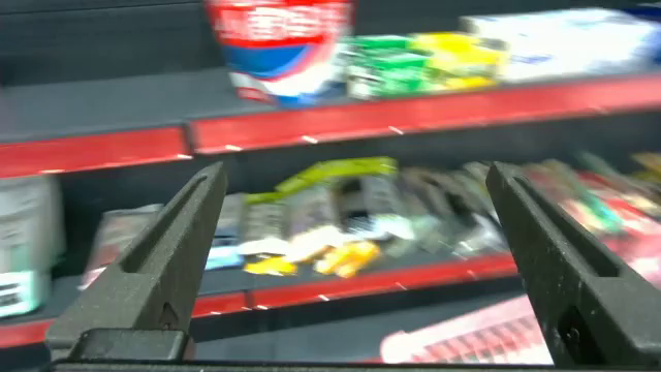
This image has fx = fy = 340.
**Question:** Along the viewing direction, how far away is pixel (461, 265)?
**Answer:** 0.750 meters

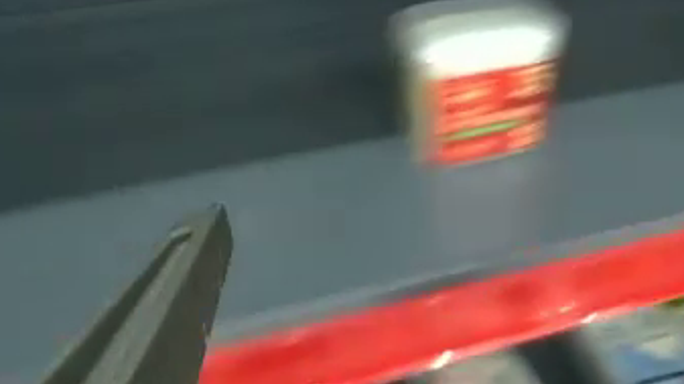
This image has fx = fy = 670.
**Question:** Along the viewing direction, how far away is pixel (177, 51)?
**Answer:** 0.597 meters

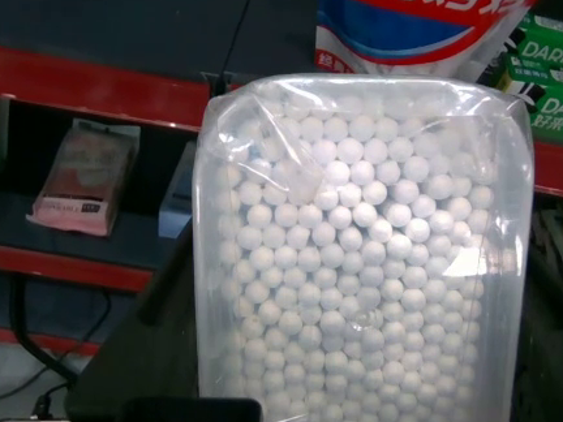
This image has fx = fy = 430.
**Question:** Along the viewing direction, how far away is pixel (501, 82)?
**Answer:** 0.298 meters

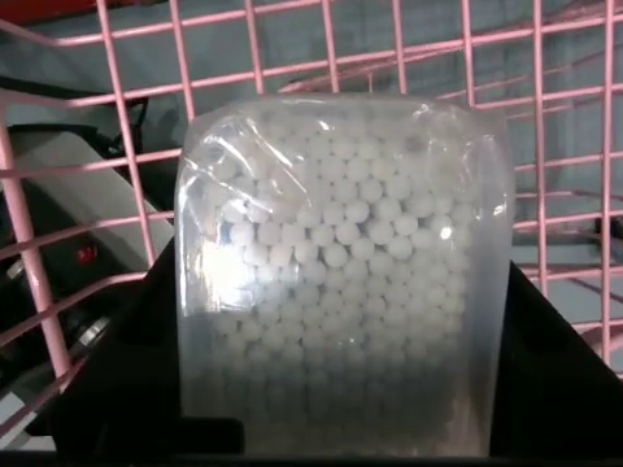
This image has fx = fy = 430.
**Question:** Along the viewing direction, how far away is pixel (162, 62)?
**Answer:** 0.756 meters

